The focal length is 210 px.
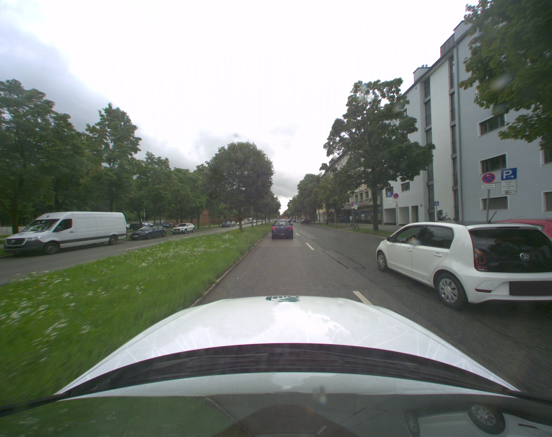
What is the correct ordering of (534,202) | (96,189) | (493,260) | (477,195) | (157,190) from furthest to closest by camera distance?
(157,190) > (96,189) > (477,195) > (534,202) > (493,260)

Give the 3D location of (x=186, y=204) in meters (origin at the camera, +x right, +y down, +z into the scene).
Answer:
(-16.67, -2.28, 37.02)

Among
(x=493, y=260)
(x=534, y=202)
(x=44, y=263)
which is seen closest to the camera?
(x=493, y=260)

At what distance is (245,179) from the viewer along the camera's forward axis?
783 inches

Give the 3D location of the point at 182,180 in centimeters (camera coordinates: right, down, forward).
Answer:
(-1540, -580, 3275)

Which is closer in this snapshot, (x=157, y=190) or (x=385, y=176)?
(x=385, y=176)

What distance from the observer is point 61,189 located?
22731 millimetres

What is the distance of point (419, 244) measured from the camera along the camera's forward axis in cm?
473

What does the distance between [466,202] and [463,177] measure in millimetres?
2058

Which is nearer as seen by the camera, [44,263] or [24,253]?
[44,263]

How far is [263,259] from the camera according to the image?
7.82 metres

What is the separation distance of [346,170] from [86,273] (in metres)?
16.8

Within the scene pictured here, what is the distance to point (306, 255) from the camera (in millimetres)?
8434

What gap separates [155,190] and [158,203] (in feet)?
8.66

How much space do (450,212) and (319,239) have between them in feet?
45.3

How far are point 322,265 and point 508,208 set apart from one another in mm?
16182

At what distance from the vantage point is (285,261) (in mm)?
7318

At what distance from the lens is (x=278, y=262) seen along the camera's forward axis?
23.8 feet

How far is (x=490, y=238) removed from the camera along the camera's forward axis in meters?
2.97

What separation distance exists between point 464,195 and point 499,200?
8.52ft

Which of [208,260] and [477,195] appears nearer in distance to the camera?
[208,260]

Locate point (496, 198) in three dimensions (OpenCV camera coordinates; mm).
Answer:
(15654, -1320, 14935)

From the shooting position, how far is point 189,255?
6532mm
